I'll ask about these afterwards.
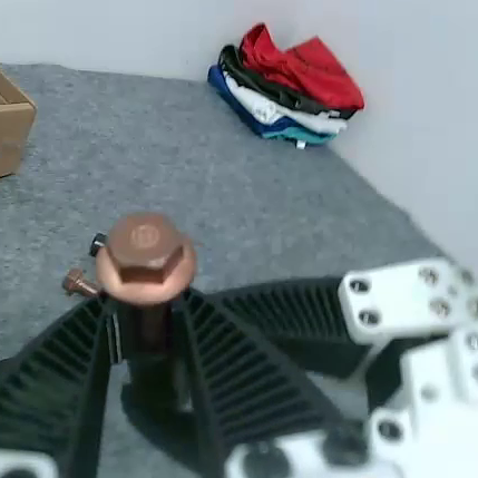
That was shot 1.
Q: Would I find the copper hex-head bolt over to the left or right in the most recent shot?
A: Left
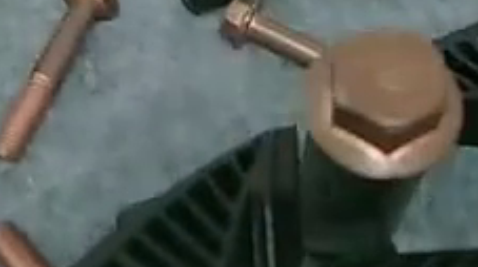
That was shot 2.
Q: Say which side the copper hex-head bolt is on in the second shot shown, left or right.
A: Right
